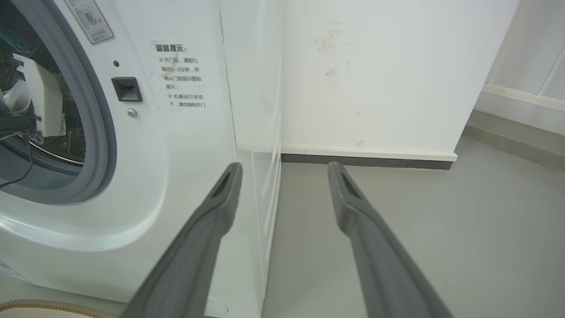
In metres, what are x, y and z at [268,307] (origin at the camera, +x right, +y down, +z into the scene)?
(-0.027, 0.330, 0.470)

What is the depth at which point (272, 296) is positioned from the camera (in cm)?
48.9

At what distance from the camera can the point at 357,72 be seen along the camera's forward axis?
0.71m

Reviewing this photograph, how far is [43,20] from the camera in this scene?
165 millimetres

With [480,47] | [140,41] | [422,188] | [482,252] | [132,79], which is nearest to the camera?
[140,41]

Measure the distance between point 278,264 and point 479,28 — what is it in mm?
876

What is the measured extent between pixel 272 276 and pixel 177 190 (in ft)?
1.33

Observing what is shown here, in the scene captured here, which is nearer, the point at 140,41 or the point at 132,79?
the point at 140,41

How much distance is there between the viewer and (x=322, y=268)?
541mm

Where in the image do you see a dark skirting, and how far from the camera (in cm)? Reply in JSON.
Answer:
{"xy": [366, 160], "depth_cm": 87.3}

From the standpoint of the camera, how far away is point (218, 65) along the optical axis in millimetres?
157

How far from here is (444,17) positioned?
60.2cm

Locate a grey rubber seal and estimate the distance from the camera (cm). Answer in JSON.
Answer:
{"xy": [99, 132], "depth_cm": 21.8}

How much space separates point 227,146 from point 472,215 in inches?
32.67

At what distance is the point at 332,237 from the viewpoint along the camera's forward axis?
2.029 feet

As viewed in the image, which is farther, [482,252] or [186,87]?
[482,252]

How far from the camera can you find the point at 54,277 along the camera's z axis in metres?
0.41

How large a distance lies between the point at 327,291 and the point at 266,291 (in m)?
0.14

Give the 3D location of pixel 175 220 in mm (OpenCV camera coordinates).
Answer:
(-126, 76, 259)
